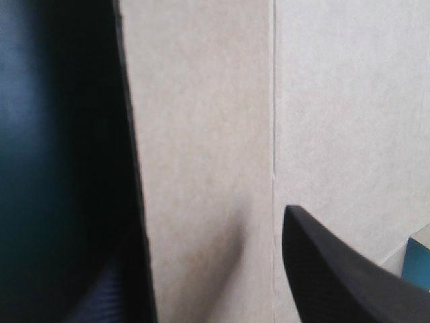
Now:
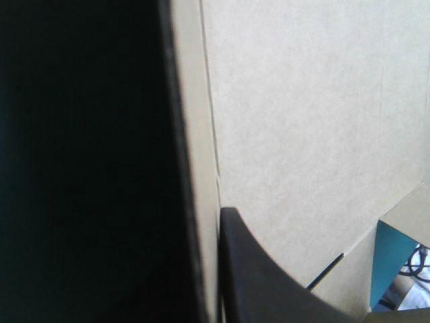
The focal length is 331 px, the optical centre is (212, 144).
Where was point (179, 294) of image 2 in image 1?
on the gripper
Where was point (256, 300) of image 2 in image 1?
on the gripper
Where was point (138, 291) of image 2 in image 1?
on the gripper
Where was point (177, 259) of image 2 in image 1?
on the gripper
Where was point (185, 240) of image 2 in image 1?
on the gripper
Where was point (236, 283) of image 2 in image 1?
on the gripper
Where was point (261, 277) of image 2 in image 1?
on the gripper
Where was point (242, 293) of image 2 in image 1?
on the gripper
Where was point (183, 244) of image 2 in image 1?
on the gripper
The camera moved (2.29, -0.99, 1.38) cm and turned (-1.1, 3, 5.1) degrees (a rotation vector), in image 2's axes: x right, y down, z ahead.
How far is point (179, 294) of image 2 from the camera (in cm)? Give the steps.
In image 1: it moves with the camera, so can't triangulate
Depth by eye ≈ 6.8 cm
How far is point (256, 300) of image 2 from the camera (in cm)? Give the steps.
In image 1: it moves with the camera, so can't triangulate
Depth by eye ≈ 6.4 cm
